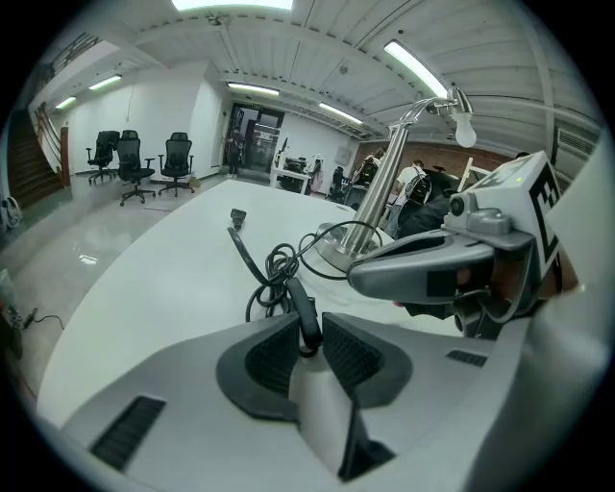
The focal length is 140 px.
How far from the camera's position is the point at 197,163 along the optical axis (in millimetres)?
2749

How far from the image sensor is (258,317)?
122 millimetres

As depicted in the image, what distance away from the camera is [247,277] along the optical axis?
0.16 m

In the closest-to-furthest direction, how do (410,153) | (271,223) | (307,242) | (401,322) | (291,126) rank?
1. (401,322)
2. (307,242)
3. (271,223)
4. (410,153)
5. (291,126)

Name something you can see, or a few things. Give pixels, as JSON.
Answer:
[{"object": "black cord", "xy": [274, 269]}, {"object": "black inline switch", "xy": [304, 312]}]

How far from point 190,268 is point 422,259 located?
0.22 m

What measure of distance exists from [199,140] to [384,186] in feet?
13.86

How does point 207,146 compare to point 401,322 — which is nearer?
point 401,322

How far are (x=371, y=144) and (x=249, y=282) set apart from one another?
5889mm

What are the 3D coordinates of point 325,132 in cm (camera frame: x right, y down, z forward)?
(58.1, -402.7, 438.1)

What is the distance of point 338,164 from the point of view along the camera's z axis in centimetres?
492.9

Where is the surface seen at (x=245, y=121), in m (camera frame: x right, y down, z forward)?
(-2.125, -4.147, 3.754)

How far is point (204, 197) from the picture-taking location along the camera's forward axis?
1.048 feet

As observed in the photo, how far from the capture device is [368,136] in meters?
4.30

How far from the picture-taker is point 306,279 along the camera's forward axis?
18.2 centimetres

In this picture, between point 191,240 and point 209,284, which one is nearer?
point 209,284

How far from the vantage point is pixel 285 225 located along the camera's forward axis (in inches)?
12.30

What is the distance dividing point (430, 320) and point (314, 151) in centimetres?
563.9
